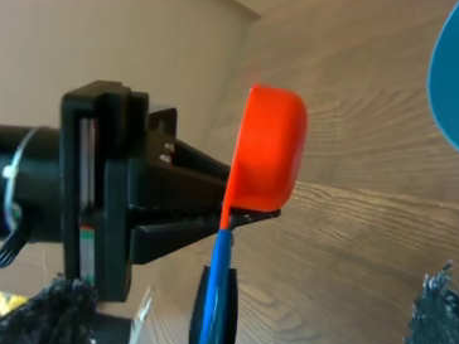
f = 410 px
For the orange scoop, the width is 2.8 cm.
Based on the photo, the length of the orange scoop is estimated at 5.2 cm.
The range from the camera to the orange scoop is 16.7 cm.
